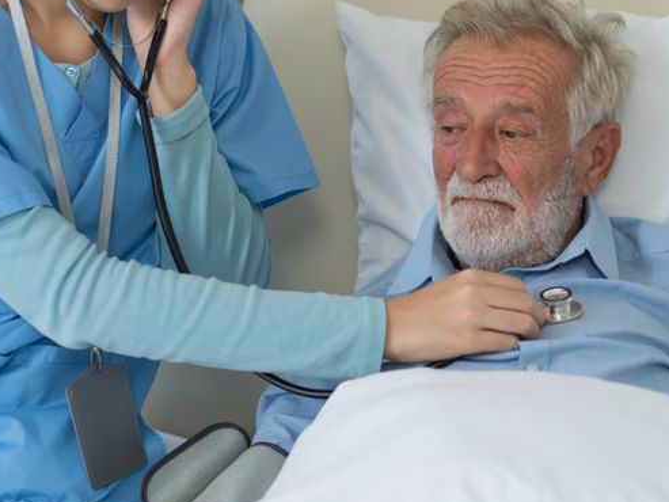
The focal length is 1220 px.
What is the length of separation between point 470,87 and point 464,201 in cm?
15

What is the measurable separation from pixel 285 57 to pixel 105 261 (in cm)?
70

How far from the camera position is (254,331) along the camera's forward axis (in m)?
1.36

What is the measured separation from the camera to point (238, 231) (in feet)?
5.46

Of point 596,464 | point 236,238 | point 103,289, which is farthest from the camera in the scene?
point 236,238

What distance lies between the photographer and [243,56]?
5.62ft

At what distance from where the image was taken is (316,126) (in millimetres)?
1917

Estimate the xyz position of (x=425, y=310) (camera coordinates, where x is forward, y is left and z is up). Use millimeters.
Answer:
(1369, -102, -66)

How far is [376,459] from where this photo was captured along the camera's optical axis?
1.05 meters

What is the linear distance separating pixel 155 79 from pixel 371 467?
2.23 feet

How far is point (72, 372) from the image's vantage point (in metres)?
1.52

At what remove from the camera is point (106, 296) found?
1.34 m

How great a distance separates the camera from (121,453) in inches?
59.6

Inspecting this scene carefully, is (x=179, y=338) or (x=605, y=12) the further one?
(x=605, y=12)

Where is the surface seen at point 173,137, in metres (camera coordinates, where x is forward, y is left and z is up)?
(1.53, 0.20, 0.14)

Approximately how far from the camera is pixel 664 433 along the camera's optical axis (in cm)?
106

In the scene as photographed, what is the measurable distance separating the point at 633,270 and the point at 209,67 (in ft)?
2.07

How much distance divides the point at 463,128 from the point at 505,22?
0.15 metres

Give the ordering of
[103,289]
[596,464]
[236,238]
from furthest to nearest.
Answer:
[236,238] → [103,289] → [596,464]

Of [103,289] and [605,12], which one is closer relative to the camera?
[103,289]

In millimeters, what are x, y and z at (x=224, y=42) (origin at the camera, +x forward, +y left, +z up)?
(1686, 152, 288)

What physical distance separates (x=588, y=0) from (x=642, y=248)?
0.43 meters

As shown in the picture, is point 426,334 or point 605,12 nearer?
point 426,334
